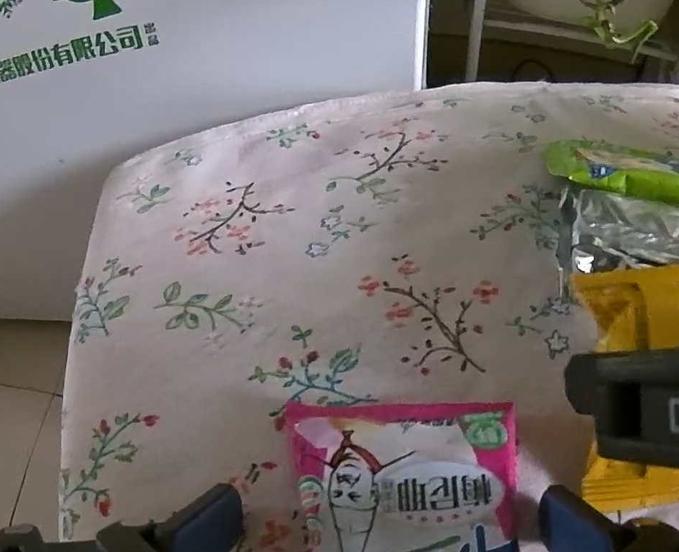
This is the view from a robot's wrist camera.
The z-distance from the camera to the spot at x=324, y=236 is 23.2 cm.
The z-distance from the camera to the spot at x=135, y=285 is 22.2 cm.
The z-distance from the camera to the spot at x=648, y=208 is 19.2 cm.
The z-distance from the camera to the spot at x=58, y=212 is 41.3 cm.
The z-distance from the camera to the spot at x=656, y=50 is 49.0 cm.
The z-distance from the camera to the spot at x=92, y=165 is 37.1 cm.
